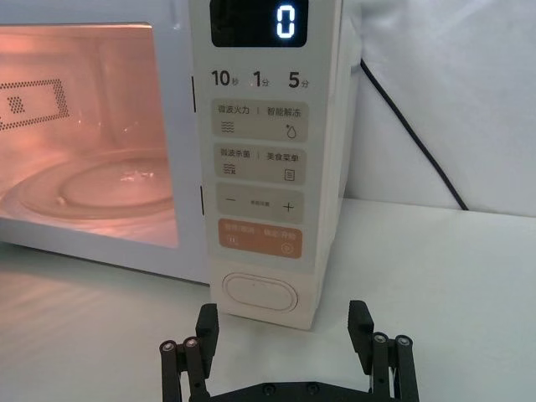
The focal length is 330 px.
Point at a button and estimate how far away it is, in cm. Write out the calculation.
Position in the image: (261, 292)
Edges: (222, 284), (296, 299)
Apparent size = √((296 - 222)² + (299 - 284)²) = 76 px
Actual size ≈ 5.7 cm
Distance = focal length × actual size / apparent size = 330 × 5.7 / 76 = 24.8 cm
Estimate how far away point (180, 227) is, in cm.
24.3
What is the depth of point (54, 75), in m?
0.466
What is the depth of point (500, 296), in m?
0.309
